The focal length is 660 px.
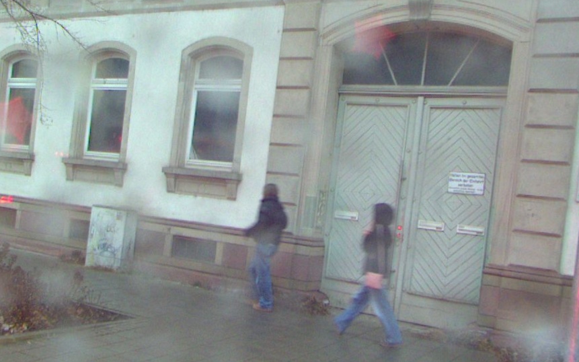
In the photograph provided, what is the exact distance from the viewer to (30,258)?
455 inches

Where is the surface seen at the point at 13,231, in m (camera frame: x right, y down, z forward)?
(-5.51, 0.97, 12.78)

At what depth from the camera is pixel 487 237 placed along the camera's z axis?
30.1 ft

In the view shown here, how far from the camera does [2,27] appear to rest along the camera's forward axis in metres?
13.4

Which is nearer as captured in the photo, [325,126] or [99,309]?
[99,309]

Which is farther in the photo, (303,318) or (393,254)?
(303,318)

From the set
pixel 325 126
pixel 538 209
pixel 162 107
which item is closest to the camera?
pixel 538 209

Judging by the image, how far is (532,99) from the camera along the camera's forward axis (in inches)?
340

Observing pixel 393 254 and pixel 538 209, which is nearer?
pixel 393 254

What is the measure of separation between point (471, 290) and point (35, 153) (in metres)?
8.44

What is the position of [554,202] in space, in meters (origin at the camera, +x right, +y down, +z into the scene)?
(3.21, 0.26, 8.42)

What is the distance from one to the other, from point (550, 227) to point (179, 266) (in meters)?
5.65

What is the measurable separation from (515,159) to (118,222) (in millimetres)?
6284

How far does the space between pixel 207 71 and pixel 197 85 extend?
0.28 meters

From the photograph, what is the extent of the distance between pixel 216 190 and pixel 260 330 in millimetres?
3478

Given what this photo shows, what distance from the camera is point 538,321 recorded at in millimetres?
8314

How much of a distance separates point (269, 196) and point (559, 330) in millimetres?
3947

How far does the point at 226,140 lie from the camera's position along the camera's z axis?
427 inches

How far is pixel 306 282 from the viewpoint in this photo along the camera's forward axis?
32.3 ft

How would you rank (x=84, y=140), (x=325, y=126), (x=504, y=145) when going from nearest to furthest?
1. (x=504, y=145)
2. (x=325, y=126)
3. (x=84, y=140)

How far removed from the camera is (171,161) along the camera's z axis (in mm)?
11177

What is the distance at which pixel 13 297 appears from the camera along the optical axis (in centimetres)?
701

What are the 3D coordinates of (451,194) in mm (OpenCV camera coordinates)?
(2233, 195, 9486)
